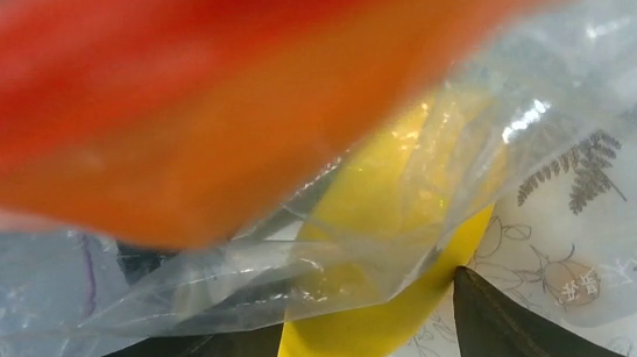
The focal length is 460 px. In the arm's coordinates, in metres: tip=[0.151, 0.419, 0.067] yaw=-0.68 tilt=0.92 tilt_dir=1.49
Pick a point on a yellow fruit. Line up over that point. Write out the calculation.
Yellow fruit: at (373, 285)
Going straight down, the gripper lands at: (368, 278)
Error right in the picture ≈ 0.002 m
Error up in the picture ≈ -0.002 m
Picture right, in the arm's axes = (cos(yaw), sin(yaw)) = (cos(-0.68), sin(-0.68)) = (0.778, -0.629)
Picture up, in the arm's axes = (-sin(yaw), cos(yaw)) = (0.629, 0.778)
Move = error right × picture right + error up × picture up = 0.002 × (0.778, -0.629) + (-0.002) × (0.629, 0.778) = (0.000, -0.003) m
New position = tip + move = (0.151, 0.419) + (0.000, -0.003) = (0.151, 0.416) m
Distance to move = √(0.000² + (-0.003)²) = 0.003 m
Lined up before moving (within 0.02 m)? 0.003 < 0.02, so yes
